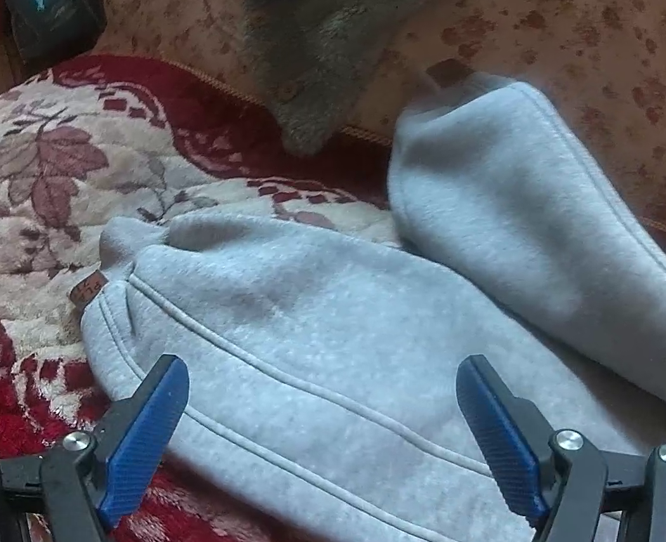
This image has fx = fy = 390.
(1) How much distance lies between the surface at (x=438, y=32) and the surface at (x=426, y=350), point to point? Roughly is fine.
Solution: 39 cm
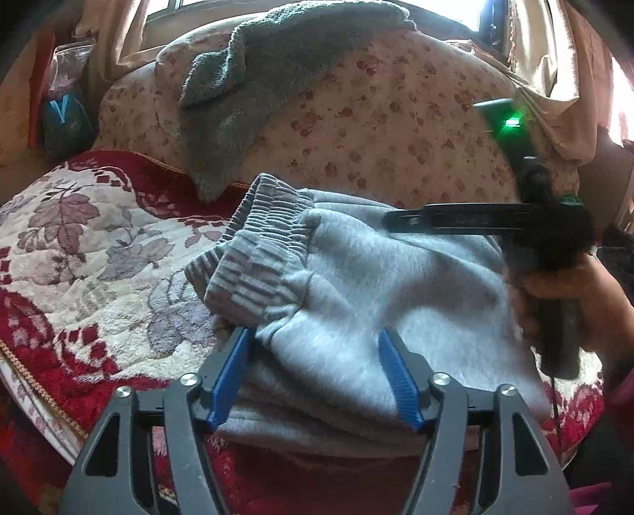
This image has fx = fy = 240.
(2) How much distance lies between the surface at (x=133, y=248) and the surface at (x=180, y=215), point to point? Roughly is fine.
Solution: 13 cm
